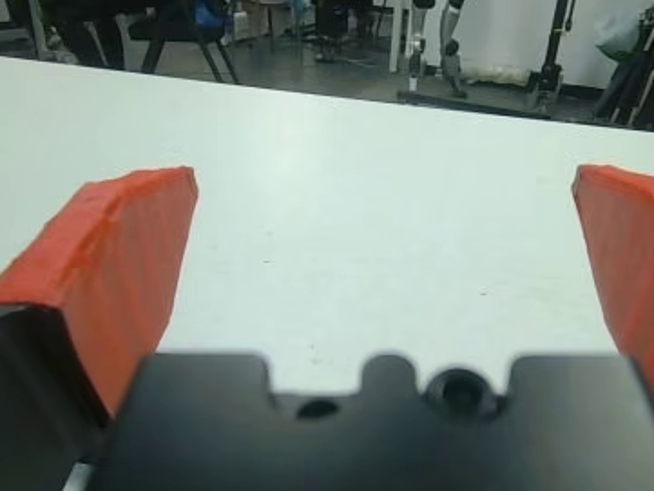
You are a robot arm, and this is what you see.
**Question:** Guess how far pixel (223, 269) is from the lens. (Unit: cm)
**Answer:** 36.3

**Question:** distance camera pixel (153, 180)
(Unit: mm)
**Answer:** 105

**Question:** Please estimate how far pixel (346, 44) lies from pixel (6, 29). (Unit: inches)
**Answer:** 76.9

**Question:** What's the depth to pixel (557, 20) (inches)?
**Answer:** 100.2

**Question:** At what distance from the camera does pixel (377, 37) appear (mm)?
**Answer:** 3639

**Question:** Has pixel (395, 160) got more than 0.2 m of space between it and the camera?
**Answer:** Yes.

